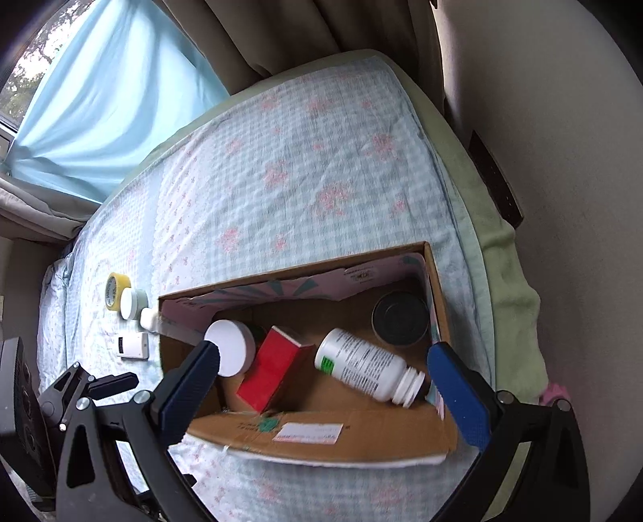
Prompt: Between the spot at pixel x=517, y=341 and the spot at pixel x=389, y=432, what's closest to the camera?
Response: The spot at pixel x=389, y=432

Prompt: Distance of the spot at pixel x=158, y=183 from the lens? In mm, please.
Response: ~494 mm

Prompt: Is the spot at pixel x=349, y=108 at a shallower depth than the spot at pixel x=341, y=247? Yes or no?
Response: No

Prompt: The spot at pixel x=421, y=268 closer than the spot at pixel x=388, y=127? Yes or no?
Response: Yes

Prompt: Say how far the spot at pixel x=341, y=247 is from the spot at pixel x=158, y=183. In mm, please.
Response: ~518 mm

